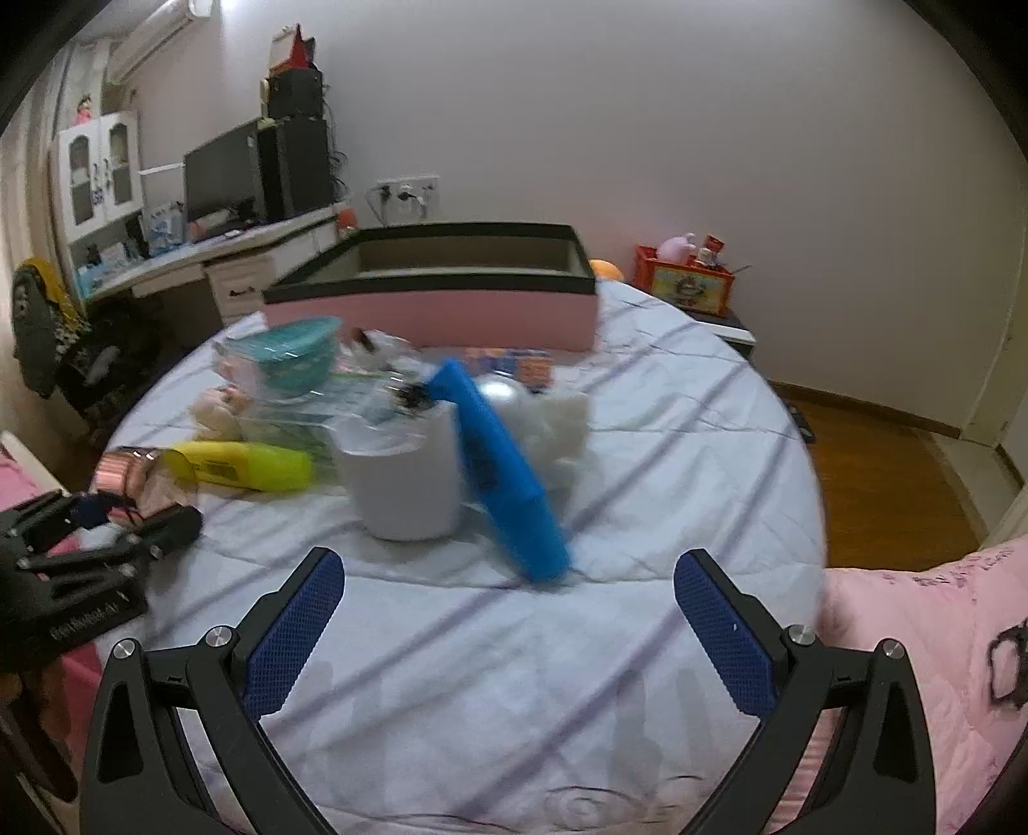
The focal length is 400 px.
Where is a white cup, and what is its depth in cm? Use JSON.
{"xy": [405, 482], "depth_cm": 14.7}
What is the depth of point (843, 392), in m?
1.441
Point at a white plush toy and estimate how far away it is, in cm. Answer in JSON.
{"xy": [558, 417], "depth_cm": 16.6}
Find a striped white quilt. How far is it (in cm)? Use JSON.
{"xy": [643, 482], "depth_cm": 18.5}
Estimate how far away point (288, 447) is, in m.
0.188
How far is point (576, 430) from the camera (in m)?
0.167
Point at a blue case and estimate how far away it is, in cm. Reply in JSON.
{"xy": [502, 469], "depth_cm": 15.5}
